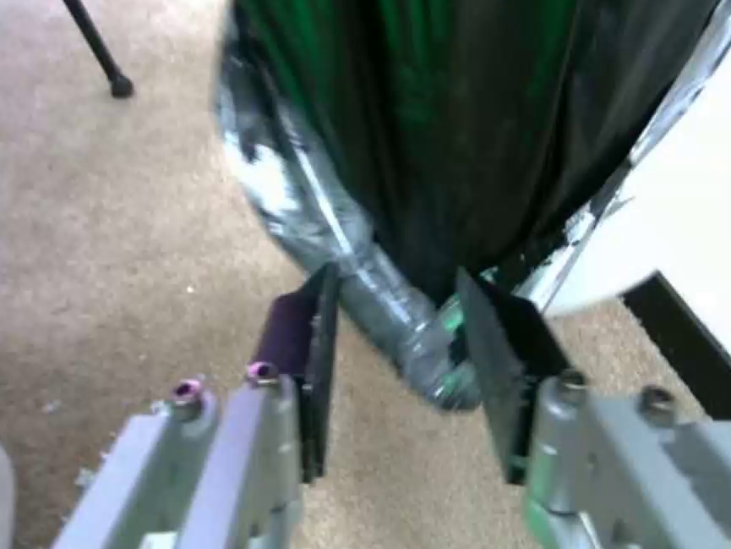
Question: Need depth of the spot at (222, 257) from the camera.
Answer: ~50.9 cm

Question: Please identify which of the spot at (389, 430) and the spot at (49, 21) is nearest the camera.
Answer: The spot at (389, 430)

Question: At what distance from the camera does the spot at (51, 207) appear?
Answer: ~51.8 cm

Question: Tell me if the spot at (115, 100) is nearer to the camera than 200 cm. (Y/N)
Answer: Y

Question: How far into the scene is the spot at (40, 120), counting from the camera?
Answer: ~60.5 cm

